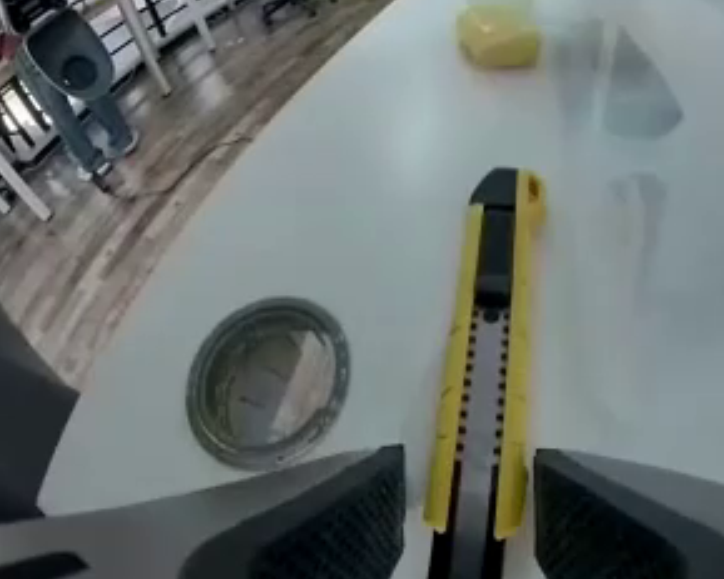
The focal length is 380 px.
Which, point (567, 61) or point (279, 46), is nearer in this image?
point (567, 61)

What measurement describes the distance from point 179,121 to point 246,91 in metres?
0.398

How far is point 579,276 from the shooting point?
0.440 feet

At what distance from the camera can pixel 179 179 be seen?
1629 mm

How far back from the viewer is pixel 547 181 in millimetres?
162

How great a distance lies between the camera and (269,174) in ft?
0.698

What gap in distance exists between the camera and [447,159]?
0.609 feet

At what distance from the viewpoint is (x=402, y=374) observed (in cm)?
13.6

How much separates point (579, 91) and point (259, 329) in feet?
0.734

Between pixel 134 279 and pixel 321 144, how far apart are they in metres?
1.395

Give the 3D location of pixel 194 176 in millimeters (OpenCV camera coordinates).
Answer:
(-733, -471, 1608)

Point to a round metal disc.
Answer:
(269, 379)

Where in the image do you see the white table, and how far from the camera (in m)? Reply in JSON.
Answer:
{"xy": [334, 184], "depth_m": 0.195}

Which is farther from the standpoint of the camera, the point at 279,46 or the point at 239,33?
the point at 239,33

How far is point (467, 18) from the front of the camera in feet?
0.801

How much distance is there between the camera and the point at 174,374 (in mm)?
161

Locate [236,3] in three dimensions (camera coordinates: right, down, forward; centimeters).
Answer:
(-135.8, -273.1, 325.0)

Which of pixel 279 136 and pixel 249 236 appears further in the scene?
pixel 279 136
